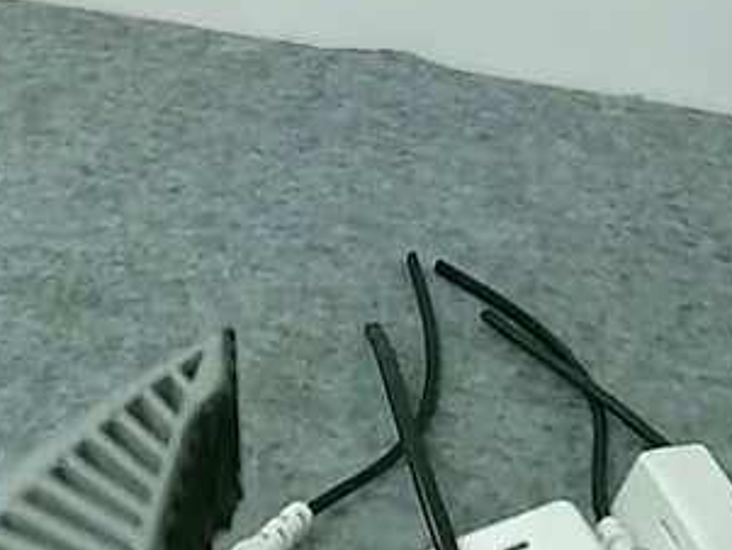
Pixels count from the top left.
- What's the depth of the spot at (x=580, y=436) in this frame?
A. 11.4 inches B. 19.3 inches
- A. 11.4 inches
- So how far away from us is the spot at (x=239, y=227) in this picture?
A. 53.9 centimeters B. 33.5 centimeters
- B. 33.5 centimeters
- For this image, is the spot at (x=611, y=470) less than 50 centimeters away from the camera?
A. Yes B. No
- A. Yes
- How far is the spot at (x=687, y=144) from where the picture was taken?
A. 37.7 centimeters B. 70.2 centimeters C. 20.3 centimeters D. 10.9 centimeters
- A. 37.7 centimeters
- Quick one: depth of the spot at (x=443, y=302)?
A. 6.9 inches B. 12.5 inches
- B. 12.5 inches
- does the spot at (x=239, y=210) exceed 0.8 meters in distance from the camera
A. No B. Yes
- A. No
